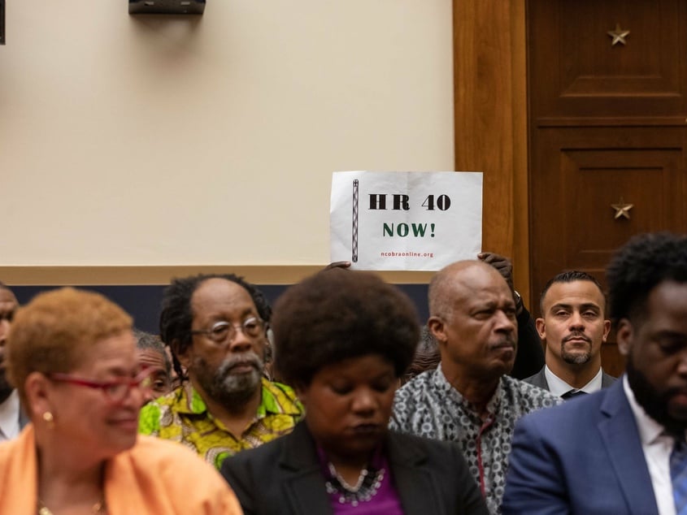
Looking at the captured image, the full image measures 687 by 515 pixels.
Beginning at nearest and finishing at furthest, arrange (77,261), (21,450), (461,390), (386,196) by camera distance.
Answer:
1. (21,450)
2. (461,390)
3. (386,196)
4. (77,261)

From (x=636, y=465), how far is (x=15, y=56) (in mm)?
4447

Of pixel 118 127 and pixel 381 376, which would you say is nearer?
pixel 381 376

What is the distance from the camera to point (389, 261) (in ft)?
16.3

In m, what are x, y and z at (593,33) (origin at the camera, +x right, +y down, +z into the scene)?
(1.39, -1.24, 6.62)

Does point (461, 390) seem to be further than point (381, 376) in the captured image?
Yes

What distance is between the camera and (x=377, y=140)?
6420 mm

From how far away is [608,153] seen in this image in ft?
21.8

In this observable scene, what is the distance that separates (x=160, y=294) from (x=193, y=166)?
71cm

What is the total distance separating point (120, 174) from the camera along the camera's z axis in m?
6.34

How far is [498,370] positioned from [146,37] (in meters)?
3.28

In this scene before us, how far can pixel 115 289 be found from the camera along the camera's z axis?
626 centimetres

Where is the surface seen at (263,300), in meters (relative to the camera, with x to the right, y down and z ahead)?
(-0.30, 0.16, 4.46)

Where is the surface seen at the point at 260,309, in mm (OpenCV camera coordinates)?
(-306, 190, 4401)

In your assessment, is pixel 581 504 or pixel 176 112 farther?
pixel 176 112

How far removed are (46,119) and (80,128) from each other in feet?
0.61

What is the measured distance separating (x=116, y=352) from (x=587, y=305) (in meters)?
2.83

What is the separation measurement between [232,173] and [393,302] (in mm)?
3403

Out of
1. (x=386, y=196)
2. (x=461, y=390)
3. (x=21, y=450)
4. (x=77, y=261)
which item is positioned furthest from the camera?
(x=77, y=261)

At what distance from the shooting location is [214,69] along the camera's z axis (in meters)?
6.38

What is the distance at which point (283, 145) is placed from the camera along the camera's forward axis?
6405 mm

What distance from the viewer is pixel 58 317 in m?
2.70

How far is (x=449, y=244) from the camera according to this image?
198 inches
